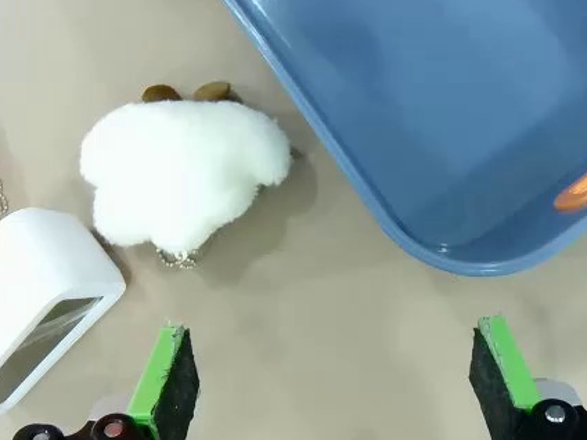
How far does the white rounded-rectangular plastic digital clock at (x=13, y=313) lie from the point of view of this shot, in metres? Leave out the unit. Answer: 0.204
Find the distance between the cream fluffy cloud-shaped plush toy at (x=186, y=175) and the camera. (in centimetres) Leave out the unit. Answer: 22.0
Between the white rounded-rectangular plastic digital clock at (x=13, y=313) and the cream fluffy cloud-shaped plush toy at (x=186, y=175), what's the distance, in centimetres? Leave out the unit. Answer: 10.4
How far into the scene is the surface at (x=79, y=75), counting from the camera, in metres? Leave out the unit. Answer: 0.282
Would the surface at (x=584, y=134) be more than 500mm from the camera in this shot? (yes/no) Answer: No
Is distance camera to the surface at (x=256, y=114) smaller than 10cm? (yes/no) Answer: No
